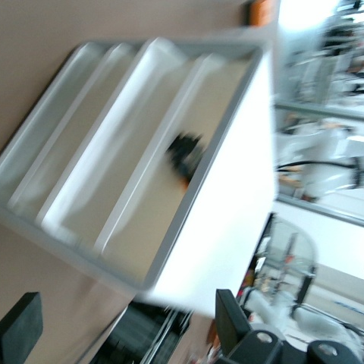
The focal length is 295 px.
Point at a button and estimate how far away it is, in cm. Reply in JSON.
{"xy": [185, 155], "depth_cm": 32.8}
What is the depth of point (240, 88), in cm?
28.8
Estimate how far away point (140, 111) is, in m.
0.357
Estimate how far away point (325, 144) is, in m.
0.837
